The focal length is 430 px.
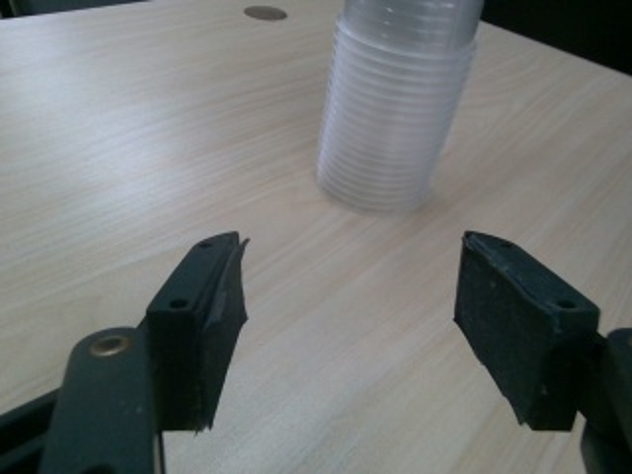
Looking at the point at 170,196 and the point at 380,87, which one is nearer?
the point at 380,87

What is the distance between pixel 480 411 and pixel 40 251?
205 mm

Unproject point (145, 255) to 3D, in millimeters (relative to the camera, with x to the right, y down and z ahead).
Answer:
(-82, 9, 203)

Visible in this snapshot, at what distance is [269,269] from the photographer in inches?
8.13

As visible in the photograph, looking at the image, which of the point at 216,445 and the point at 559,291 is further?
the point at 216,445

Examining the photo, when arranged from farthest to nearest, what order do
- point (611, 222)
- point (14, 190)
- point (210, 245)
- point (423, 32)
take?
point (611, 222) → point (14, 190) → point (423, 32) → point (210, 245)

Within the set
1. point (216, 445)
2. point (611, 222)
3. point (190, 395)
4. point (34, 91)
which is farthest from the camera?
point (34, 91)

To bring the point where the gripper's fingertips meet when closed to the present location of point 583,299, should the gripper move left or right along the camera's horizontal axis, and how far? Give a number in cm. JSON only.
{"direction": "right", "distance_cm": 3.6}

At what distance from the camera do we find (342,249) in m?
0.222

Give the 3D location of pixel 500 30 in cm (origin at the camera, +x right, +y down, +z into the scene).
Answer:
(23.3, -26.1, 54.2)

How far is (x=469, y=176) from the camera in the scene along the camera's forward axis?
28.8cm

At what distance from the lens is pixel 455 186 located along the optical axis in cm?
27.6

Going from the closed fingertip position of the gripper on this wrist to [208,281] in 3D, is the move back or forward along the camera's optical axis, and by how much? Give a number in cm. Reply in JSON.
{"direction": "back", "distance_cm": 3.3}

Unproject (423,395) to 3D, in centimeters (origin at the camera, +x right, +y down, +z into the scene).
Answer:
(4.3, 6.3, 17.0)

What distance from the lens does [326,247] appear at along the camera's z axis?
223mm

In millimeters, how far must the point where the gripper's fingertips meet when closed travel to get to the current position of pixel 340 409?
77

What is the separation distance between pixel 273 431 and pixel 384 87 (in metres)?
0.152

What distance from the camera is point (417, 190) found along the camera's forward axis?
24.3 cm

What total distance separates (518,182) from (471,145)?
0.048 metres

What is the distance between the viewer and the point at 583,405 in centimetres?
7.2

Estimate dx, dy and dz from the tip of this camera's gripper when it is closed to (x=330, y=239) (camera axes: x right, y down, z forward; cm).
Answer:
(0.0, -0.5, 11.4)

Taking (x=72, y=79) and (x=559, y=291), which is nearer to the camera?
(x=559, y=291)

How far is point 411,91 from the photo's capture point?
195 millimetres

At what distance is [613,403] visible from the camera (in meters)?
0.062

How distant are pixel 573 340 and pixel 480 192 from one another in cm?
22.0

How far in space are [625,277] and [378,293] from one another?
143 millimetres

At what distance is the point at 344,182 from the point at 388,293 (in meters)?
0.068
